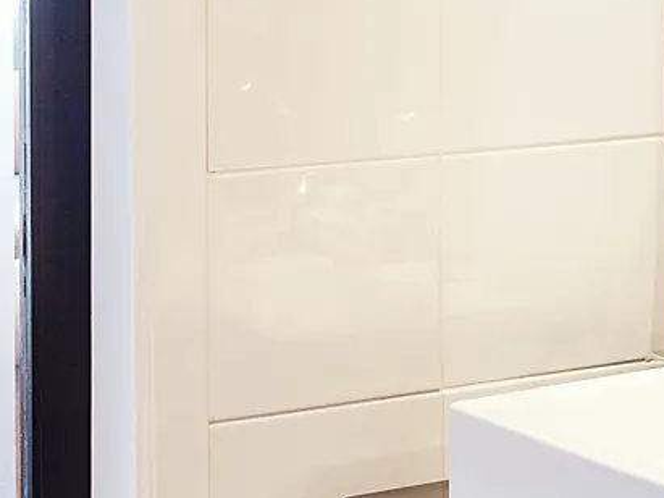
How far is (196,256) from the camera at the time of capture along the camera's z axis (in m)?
2.12

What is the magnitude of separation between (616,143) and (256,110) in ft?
1.43

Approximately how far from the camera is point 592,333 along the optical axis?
7.76 feet

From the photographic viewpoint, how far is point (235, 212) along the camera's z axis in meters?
2.14

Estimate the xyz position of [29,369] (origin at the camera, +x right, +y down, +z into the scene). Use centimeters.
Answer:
(-30, 12, 222)

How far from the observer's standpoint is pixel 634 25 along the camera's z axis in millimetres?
2342

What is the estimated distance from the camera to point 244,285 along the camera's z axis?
2149mm

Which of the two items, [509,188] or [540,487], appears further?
[509,188]

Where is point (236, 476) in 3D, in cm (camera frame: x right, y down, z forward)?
(-9, 22, 217)

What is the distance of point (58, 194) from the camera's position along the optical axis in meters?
2.20

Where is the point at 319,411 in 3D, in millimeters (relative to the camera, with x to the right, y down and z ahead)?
(-13, 163, 2205)

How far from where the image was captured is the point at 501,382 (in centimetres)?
232

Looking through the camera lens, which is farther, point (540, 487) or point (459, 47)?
point (459, 47)

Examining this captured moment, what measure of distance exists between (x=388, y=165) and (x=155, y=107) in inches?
10.3

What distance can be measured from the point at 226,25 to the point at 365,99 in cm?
17

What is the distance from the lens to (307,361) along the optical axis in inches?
86.4

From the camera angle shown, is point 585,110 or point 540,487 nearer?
point 540,487

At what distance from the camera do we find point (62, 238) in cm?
221

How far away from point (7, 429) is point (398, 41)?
0.55m

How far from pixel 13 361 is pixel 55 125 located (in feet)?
0.80

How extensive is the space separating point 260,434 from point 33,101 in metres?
0.40
